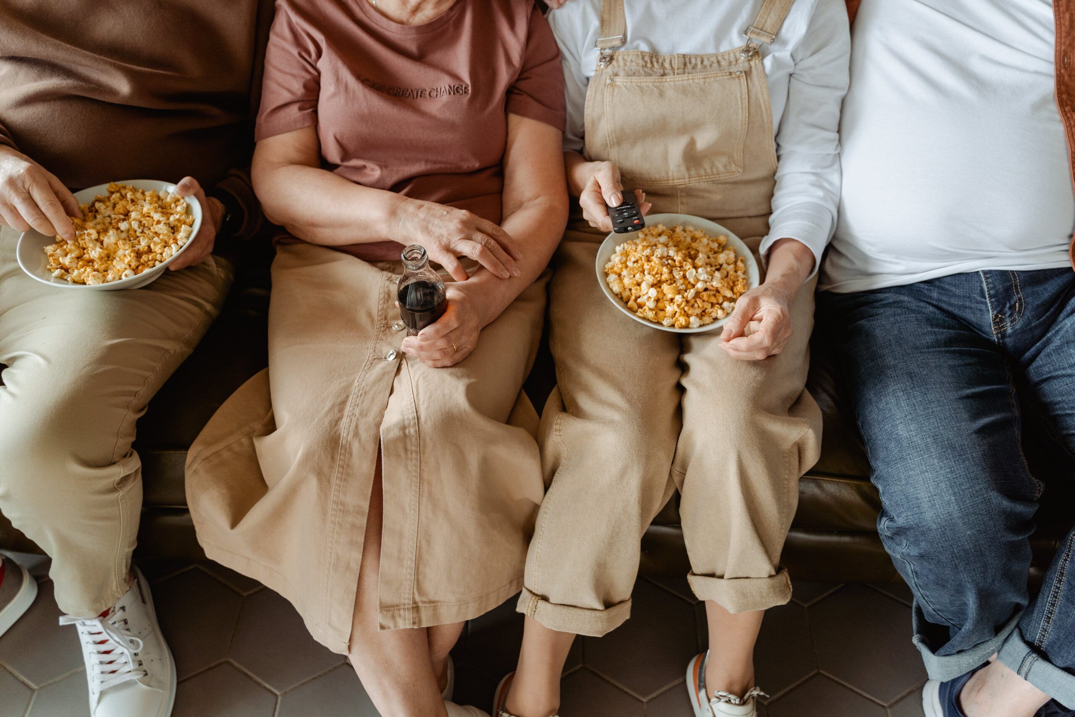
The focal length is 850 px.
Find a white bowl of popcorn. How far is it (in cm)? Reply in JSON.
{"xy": [114, 237], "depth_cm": 128.3}
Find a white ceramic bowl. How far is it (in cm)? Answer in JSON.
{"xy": [39, 242], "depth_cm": 128.7}
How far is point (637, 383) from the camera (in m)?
1.273
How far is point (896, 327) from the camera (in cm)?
136.5
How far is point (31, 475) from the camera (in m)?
1.168
